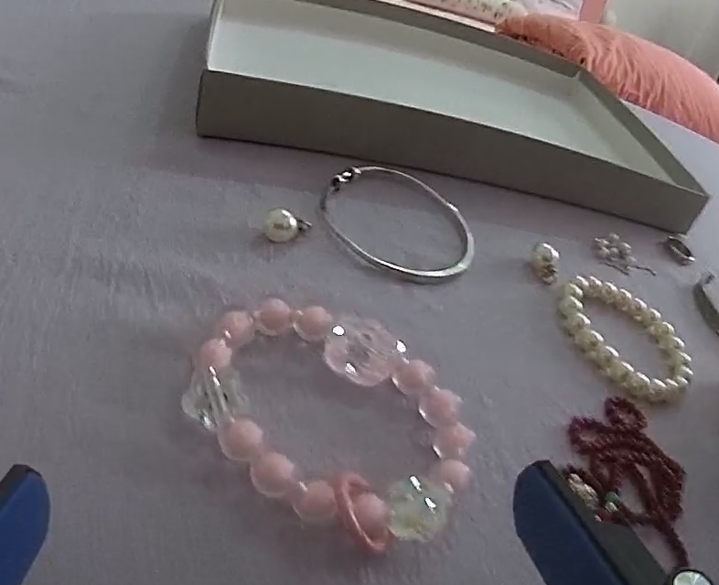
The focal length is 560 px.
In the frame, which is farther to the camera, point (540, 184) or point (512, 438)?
point (540, 184)

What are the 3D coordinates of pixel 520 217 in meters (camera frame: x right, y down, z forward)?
(0.085, -0.039, 0.285)

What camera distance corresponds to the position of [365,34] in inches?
16.38

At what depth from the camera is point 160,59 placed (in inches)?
12.19

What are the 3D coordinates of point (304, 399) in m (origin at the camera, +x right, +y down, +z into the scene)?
(-0.017, 0.032, 0.168)

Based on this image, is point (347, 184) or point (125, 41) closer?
point (347, 184)

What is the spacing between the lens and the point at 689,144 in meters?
0.55

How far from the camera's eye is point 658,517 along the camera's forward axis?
0.17 meters

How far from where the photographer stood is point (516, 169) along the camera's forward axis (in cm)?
29.1

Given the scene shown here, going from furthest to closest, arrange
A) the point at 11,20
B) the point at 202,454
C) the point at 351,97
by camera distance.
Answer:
the point at 11,20 > the point at 351,97 > the point at 202,454

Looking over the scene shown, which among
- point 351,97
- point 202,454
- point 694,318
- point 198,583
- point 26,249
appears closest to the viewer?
point 198,583

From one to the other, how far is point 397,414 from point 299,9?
0.34m

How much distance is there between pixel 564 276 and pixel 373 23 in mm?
274

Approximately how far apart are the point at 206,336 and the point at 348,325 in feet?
0.16

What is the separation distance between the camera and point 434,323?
0.21 meters

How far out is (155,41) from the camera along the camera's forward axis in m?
0.33

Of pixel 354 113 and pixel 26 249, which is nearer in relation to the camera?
pixel 26 249

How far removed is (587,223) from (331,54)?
0.678 ft

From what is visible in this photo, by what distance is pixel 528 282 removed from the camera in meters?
0.25

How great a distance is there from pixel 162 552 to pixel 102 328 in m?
0.07

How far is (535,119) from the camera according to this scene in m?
0.40

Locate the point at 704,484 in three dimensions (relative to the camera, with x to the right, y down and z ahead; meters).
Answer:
(0.147, 0.076, 0.192)

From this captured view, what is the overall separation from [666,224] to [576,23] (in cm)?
136.3
